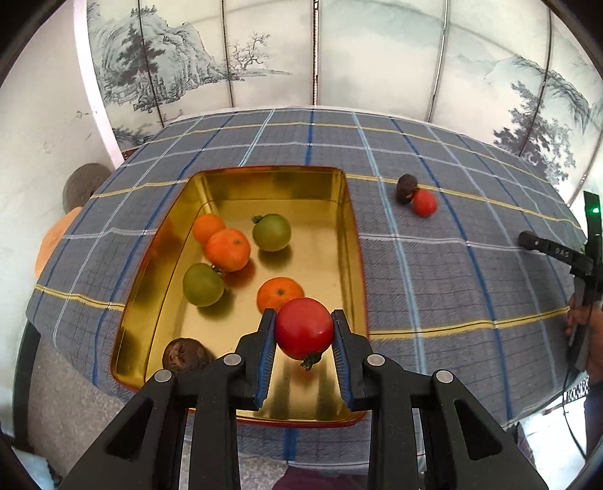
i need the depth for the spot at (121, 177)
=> roughly 35.5 cm
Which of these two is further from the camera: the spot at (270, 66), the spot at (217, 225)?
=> the spot at (270, 66)
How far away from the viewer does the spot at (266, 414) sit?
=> roughly 13.9 cm
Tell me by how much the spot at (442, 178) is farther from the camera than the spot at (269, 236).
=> roughly 11.7 cm
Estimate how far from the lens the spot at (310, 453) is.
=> roughly 11.9 cm
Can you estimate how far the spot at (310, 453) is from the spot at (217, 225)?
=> roughly 21.6 cm
